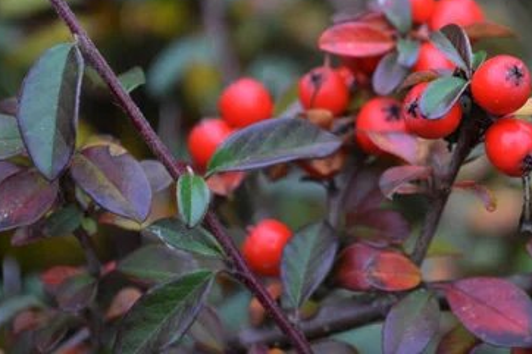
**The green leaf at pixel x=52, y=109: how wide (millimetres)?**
7 millimetres.

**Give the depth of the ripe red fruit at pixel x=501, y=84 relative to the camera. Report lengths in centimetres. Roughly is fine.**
16 centimetres.

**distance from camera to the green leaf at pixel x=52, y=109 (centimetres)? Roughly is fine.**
15 centimetres.

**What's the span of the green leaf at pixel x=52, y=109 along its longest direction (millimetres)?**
16 millimetres.

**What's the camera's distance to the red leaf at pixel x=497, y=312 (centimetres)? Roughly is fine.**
17 centimetres.

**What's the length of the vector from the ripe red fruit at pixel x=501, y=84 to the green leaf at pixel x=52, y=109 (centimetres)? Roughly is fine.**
6 centimetres.

